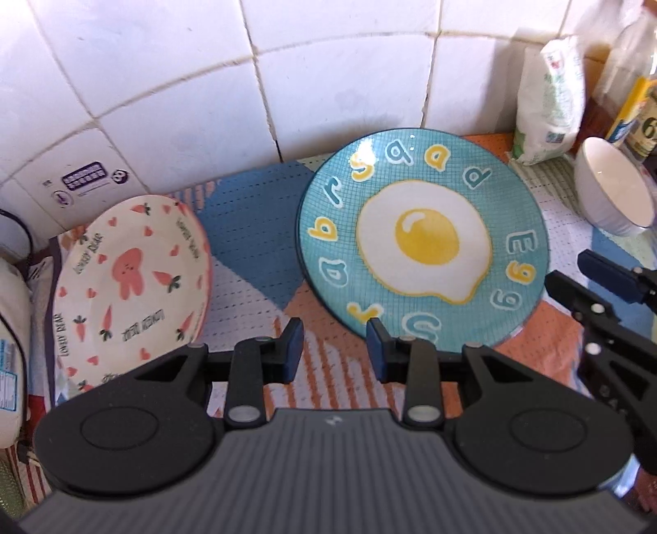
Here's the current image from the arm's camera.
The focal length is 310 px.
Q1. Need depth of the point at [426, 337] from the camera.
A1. Somewhere near 7.7 in.

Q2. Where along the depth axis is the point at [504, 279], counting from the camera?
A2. The point at [504, 279] sits about 8.3 in away.

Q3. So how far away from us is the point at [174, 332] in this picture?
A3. Approximately 9.0 in.

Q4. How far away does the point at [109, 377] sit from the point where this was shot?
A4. 8.1 in from the camera.

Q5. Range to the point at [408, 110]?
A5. Somewhere near 10.8 in.

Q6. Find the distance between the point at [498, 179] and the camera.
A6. Looks like 9.4 in.

